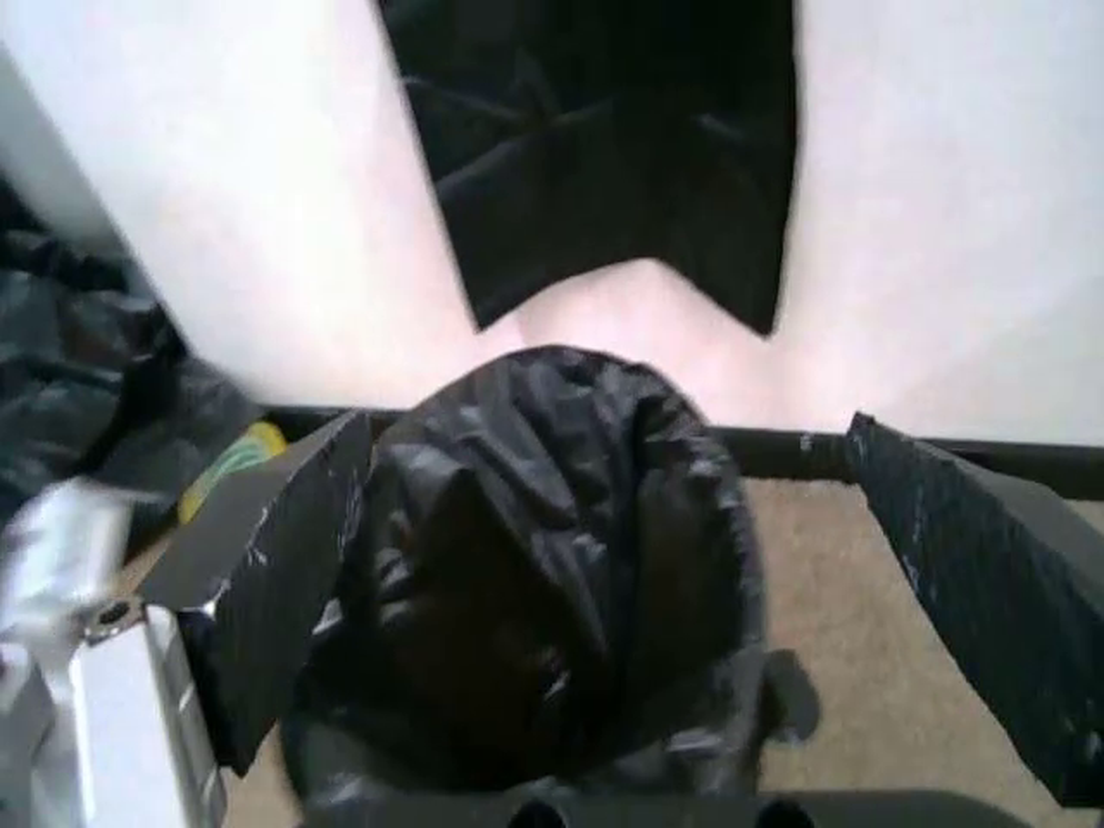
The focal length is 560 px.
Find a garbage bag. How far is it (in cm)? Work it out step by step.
Location: (599, 133)
Endpoints: (428, 167), (792, 167)
Apparent span = 792 - 428 = 364 px
Actual span ≈ 26.2 cm
Distance = focal length · actual span / apparent span = 560 · 26.2 / 364 = 40.3 cm
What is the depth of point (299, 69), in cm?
49.8
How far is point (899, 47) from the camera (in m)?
0.375
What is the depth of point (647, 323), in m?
0.557
